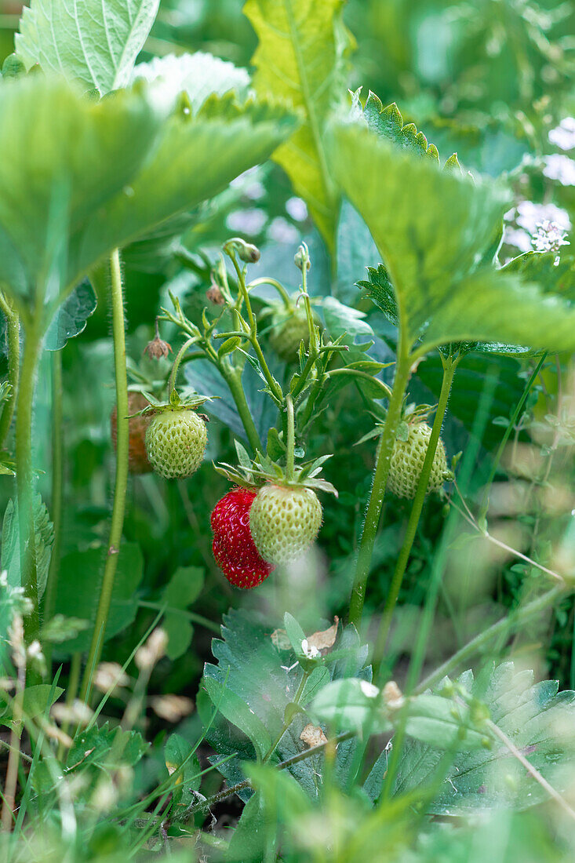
Depth to the ripe red strawberry seen at <238, 540>, please. In inches, please. No need to be exact. Tell me briefly.
Answer: Depth: 13 in.
What's the distance between the thin branching stem seen at <378, 486> and the ripe red strawberry seen at <238, 540> in inches? No need to be exact. Tell me briefly.
Answer: The distance is about 2 in.
Which sits in front relative to the camera, the green leaf seen at <175, 177> or the thick upright stem seen at <118, 474>? Tell me briefly.
Answer: The green leaf is closer.
Now find how far the thick upright stem seen at <118, 474> is from the green strawberry with green calyx seen at <176, 437>. In inches, please. No need to be exact. Tell me briefly.
Answer: It's about 1 in.
What's the camera's distance to the green strawberry with green calyx seen at <176, 437> in inches? No need to be exact. Tell me briefly.
Answer: Roughly 13 in from the viewpoint.
